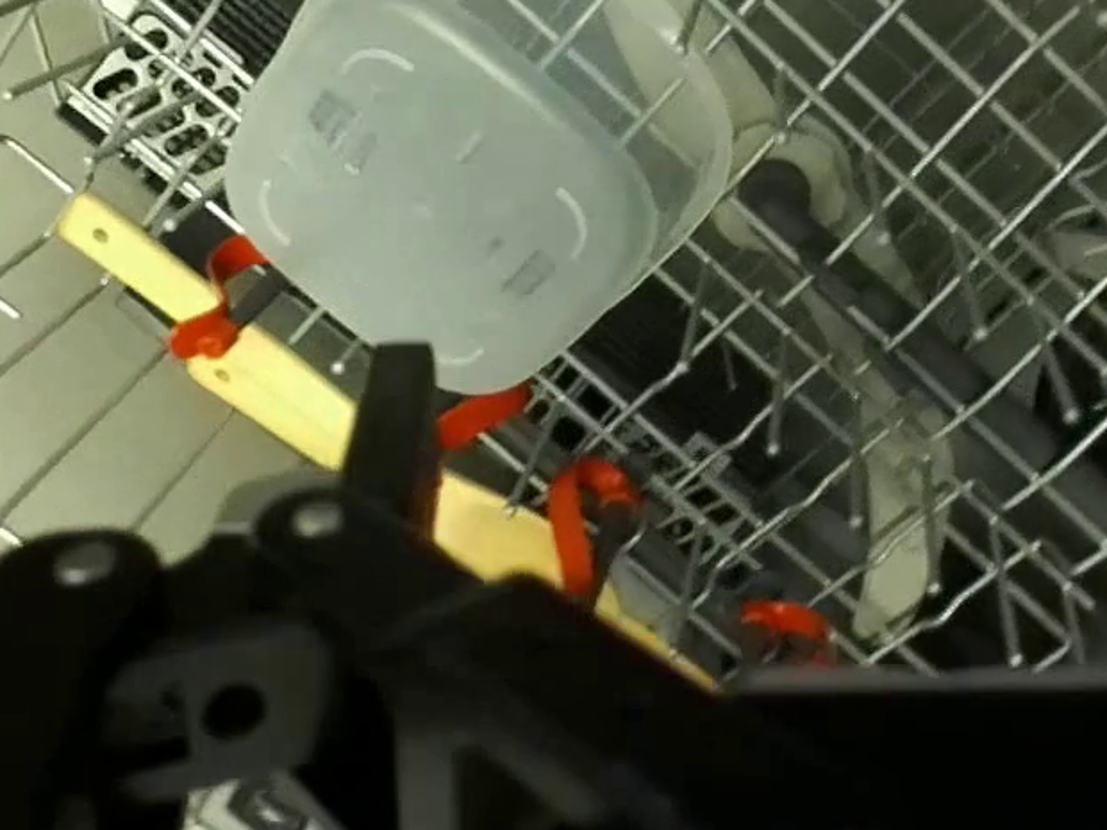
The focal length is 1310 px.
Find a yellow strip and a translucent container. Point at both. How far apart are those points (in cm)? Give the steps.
Yellow strip: at (259, 377), depth ≈ 58.1 cm
Translucent container: at (481, 145), depth ≈ 42.5 cm
Difference across the image ≈ 13.8 cm
Depth difference = 58.1 − 42.5 = 15.6 cm
Straight-line distance = √(difference across the image² + depth difference²) = √(13.8² + 15.6²) = 20.8 cm
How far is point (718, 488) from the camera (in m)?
0.581
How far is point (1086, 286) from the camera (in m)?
0.506
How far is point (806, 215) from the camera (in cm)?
51.7
